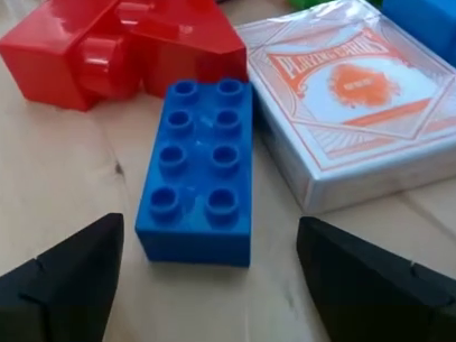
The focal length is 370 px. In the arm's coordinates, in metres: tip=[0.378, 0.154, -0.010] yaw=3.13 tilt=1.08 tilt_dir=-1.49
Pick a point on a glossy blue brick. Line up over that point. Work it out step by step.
Glossy blue brick: pixel (197, 173)
Going straight down, the gripper lands at: (212, 230)
Gap right in the image ≈ -0.003 m
Gap up in the image ≈ 0.013 m
Image right, in the arm's axes = (cos(yaw), sin(yaw)) = (cos(3.13), sin(3.13)) = (-1.000, 0.012)
Image up, in the arm's axes = (-sin(yaw), cos(yaw)) = (-0.012, -1.000)
Move = gap right × image right + gap up × image up = -0.003 × (-1.000, 0.012) + 0.013 × (-0.012, -1.000) = (0.003, -0.013) m
Goal = tip + move = (0.378, 0.154) + (0.003, -0.013) = (0.381, 0.141) m
Distance to move = √(0.003² + (-0.013)²) = 0.013 m
Lined up before moving (within 0.02 m)? 0.013 < 0.02, so yes
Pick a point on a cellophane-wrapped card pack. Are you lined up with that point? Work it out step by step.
Cellophane-wrapped card pack: pixel (373, 94)
Going straight down, the gripper lands at: (212, 230)
Gap right in the image ≈ 0.058 m
Gap up in the image ≈ 0.042 m
Image right, in the arm's axes = (cos(yaw), sin(yaw)) = (cos(3.13), sin(3.13)) = (-1.000, 0.012)
Image up, in the arm's axes = (-sin(yaw), cos(yaw)) = (-0.012, -1.000)
Move = gap right × image right + gap up × image up = 0.058 × (-1.000, 0.012) + 0.042 × (-0.012, -1.000) = (-0.059, -0.041) m
Goal = tip + move = (0.378, 0.154) + (-0.059, -0.041) = (0.319, 0.113) m
Distance to move = √((-0.059)² + (-0.041)²) = 0.072 m
Lined up (within 0.02 m)? 0.072 ≥ 0.02, so no
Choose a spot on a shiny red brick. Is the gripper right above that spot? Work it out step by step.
Shiny red brick: pixel (115, 31)
Going straight down, the gripper lands at: (212, 230)
Gap right in the image ≈ -0.037 m
Gap up in the image ≈ 0.098 m
Image right, in the arm's axes = (cos(yaw), sin(yaw)) = (cos(3.13), sin(3.13)) = (-1.000, 0.012)
Image up, in the arm's axes = (-sin(yaw), cos(yaw)) = (-0.012, -1.000)
Move = gap right × image right + gap up × image up = -0.037 × (-1.000, 0.012) + 0.098 × (-0.012, -1.000) = (0.036, -0.098) m
Goal = tip + move = (0.378, 0.154) + (0.036, -0.098) = (0.414, 0.056) m
Distance to move = √(0.036² + (-0.098)²) = 0.104 m
Lined up (within 0.02 m)? 0.104 ≥ 0.02, so no
